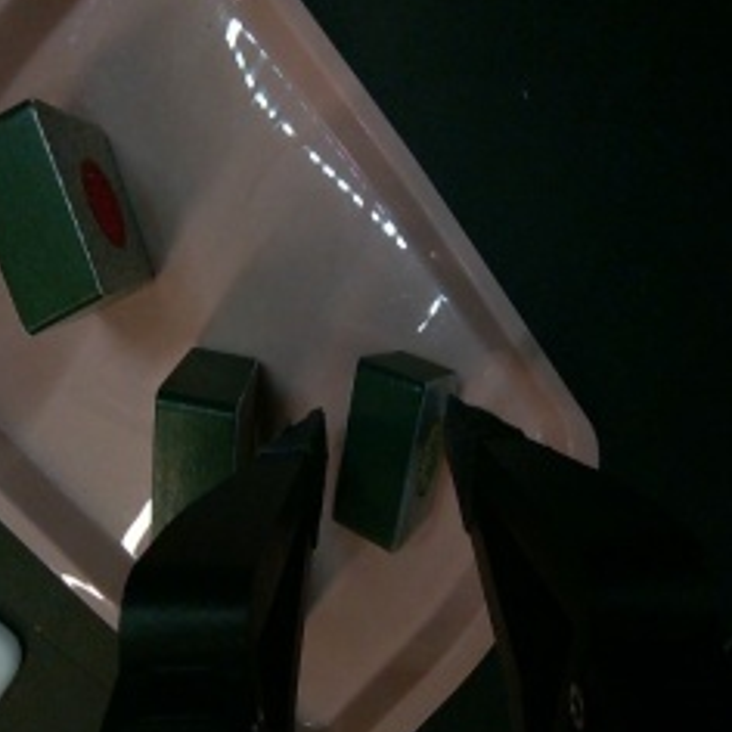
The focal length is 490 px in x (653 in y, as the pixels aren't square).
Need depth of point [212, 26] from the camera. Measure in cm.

15.1 centimeters.

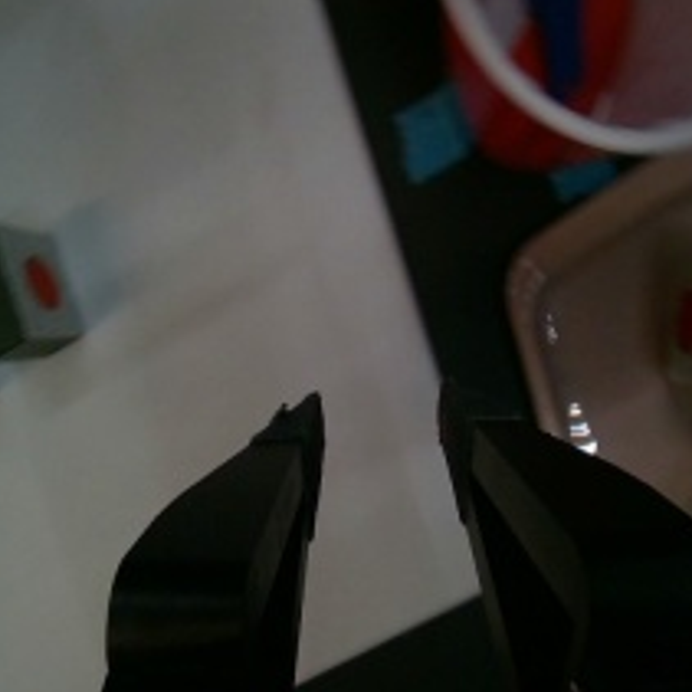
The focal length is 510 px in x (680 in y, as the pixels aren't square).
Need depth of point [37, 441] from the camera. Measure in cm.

23.7 centimeters.

